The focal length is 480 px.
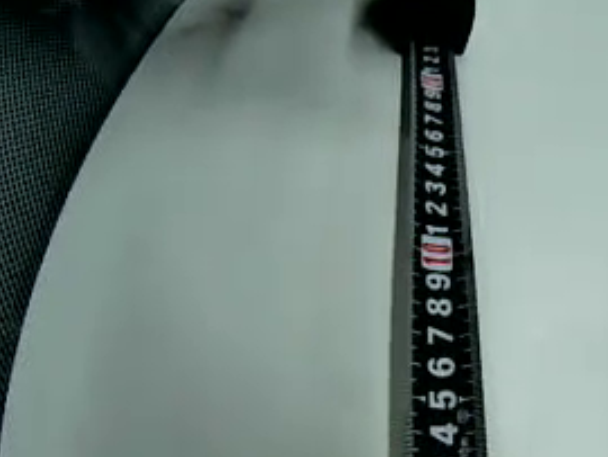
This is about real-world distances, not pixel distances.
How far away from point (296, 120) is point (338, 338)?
0.109 meters

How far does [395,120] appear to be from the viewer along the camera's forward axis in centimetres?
20.6

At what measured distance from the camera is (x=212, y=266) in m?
0.181

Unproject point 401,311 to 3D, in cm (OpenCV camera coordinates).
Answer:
(3.1, 2.6, 14.6)

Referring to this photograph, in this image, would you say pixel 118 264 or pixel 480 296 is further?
pixel 118 264

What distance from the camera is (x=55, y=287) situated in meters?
0.197

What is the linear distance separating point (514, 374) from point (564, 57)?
7.00 inches

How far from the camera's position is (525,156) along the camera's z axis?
18.0cm

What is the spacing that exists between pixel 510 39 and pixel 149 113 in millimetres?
198

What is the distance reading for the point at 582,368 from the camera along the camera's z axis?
127 millimetres

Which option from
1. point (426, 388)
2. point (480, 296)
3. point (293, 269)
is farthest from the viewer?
point (293, 269)

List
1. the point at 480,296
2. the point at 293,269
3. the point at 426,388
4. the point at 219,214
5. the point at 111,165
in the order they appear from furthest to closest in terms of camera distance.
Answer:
the point at 111,165 → the point at 219,214 → the point at 293,269 → the point at 480,296 → the point at 426,388

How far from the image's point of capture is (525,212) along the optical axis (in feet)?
0.540

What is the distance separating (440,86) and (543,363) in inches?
5.21

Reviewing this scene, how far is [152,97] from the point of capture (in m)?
0.260

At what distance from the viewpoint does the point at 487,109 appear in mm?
200

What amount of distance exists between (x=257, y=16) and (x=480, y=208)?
0.664 feet

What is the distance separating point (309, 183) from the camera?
0.635 ft

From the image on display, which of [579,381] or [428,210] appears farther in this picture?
[428,210]

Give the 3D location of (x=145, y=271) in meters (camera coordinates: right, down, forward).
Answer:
(-0.066, 0.015, 0.188)

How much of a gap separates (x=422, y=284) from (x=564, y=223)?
63 mm

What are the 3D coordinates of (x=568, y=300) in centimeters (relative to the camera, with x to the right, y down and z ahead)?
(8.8, 2.3, 14.1)
